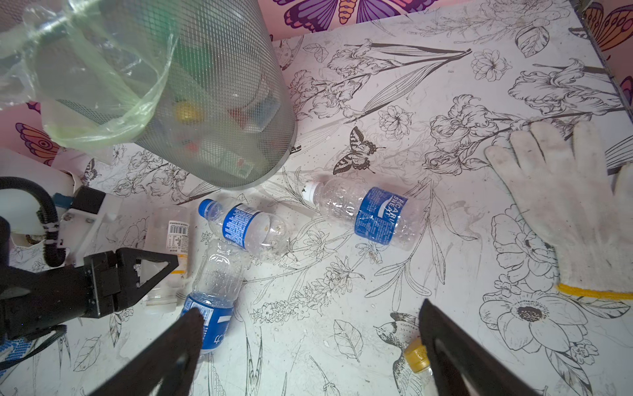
[INFO] axial distance tip to the white work glove: 18 cm
[INFO] axial distance tip to the white-capped bottle at (x=370, y=214): 17 cm
[INFO] axial distance tip to the held bottle at (x=169, y=240): 24 cm
[INFO] required lateral move for the white work glove: right
[INFO] the held bottle at (x=169, y=240) L/R: left
[INFO] sideways move to the white-capped bottle at (x=370, y=214): right 7 cm
